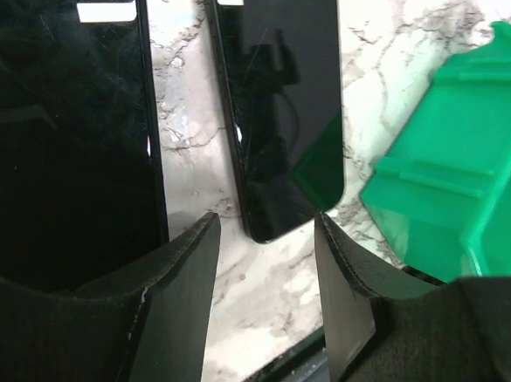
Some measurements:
- gap fingertips the phone at [272, 11]: 93 millimetres.
